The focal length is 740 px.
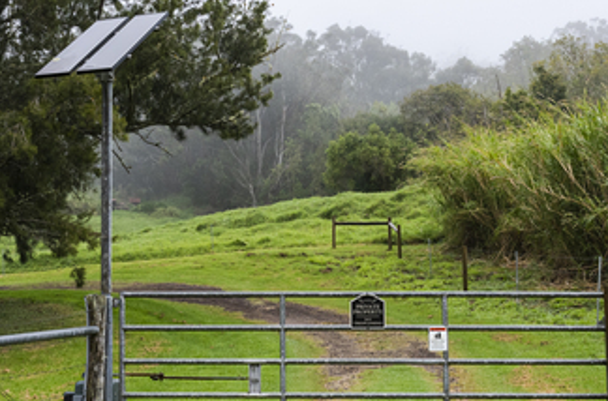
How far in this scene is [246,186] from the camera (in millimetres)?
72242

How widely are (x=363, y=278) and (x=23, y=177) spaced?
33.1 feet

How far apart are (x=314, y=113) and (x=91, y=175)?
188 ft

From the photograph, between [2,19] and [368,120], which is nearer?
[2,19]

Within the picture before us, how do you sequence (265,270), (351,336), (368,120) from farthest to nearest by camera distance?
(368,120) → (265,270) → (351,336)

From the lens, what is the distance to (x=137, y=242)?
4051cm

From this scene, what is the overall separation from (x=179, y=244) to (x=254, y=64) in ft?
60.4

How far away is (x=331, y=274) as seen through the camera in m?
22.6

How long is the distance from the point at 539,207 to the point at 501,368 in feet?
20.5

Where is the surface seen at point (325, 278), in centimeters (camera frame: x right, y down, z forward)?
(65, 232, 2200)

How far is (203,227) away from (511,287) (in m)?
29.4

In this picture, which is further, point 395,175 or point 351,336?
point 395,175

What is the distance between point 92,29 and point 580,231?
11.1 metres

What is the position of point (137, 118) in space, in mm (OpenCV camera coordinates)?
(-3983, -1947, 18682)

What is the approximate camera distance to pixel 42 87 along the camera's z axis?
1483 cm

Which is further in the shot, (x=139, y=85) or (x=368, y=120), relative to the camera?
(x=368, y=120)

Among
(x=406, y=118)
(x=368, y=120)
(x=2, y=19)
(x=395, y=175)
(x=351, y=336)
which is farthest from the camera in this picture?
(x=368, y=120)

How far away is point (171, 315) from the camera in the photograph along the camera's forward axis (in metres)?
17.0

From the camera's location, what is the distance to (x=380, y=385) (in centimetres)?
943

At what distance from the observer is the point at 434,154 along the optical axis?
22.2 m

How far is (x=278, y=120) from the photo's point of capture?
255 ft

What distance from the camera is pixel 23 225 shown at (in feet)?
50.6

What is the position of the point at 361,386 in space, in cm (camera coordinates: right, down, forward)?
(74, 242, 945)
